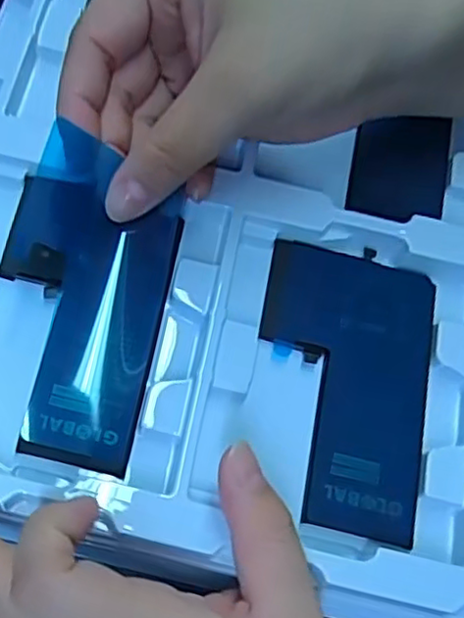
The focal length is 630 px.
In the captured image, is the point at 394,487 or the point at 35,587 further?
the point at 394,487

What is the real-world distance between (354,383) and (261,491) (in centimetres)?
6.9

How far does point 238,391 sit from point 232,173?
9.0cm

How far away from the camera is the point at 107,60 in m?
0.228

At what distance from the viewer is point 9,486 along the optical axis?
193 mm

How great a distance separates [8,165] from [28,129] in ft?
0.056

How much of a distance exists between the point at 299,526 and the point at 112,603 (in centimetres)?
8.2

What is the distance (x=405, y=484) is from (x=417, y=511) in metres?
0.011

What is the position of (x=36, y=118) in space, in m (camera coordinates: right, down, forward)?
(-0.079, -0.075, 0.264)

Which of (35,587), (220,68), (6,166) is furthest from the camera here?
(6,166)

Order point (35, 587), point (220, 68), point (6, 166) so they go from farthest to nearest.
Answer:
point (6, 166) > point (220, 68) > point (35, 587)

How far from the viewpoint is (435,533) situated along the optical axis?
0.228 m

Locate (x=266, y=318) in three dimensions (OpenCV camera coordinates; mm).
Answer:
(12, 5, 254)

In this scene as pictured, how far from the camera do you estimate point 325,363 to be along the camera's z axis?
249mm

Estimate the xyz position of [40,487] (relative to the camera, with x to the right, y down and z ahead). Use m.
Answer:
(-0.062, 0.059, 0.196)

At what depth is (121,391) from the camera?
225mm

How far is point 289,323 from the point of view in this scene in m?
0.256

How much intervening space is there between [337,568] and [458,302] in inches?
4.75

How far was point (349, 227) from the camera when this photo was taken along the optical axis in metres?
0.272

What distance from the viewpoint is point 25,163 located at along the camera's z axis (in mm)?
254

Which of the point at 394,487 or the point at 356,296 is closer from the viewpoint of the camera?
the point at 394,487

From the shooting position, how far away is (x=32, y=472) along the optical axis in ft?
0.685

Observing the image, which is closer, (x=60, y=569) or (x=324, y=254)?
(x=60, y=569)
